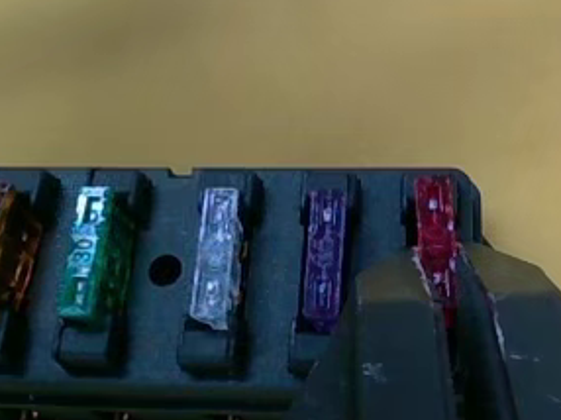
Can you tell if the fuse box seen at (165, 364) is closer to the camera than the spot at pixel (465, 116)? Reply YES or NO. YES
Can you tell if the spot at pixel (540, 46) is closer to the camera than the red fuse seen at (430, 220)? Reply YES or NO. NO
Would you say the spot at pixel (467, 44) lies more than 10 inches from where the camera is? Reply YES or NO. NO
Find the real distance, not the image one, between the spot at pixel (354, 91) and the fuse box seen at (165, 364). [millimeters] 67 millimeters
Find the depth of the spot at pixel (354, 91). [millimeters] 149 millimeters
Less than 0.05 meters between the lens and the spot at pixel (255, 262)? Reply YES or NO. NO
